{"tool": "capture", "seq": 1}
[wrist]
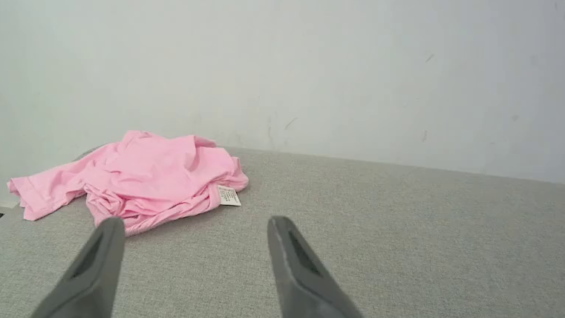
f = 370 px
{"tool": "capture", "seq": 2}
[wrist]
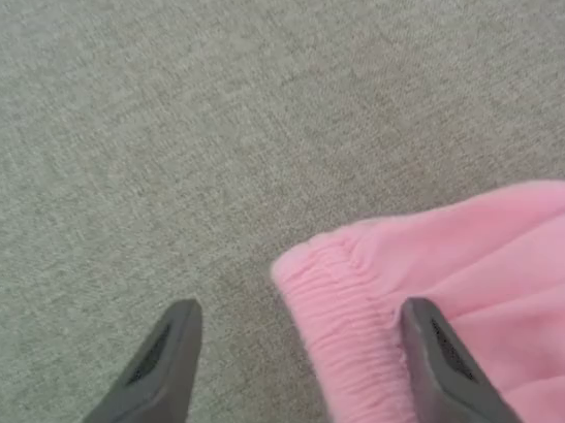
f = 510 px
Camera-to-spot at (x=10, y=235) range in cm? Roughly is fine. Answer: 14 cm
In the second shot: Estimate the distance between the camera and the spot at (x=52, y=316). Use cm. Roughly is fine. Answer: 13 cm
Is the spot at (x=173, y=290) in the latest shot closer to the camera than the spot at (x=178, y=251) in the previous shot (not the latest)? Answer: yes
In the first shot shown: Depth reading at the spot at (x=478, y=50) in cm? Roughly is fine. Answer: 62 cm
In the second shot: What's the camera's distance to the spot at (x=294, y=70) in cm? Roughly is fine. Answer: 16 cm
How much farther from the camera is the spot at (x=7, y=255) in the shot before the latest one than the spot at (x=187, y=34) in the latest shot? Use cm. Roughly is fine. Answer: 14 cm
